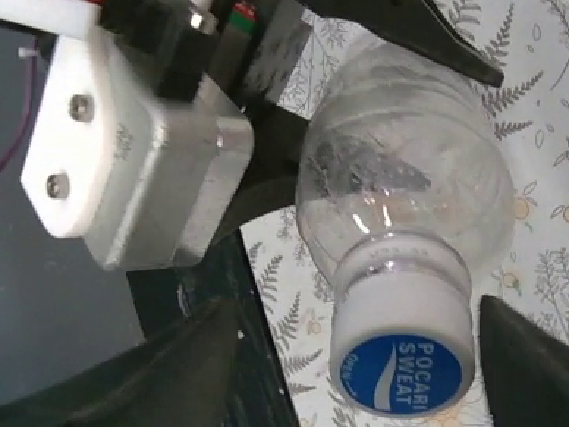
The camera's distance to the bottle cap comes out to 4.3 inches.
Seen from the wrist camera, the bottle cap is offset from the fingertips by 0.4 inches right.
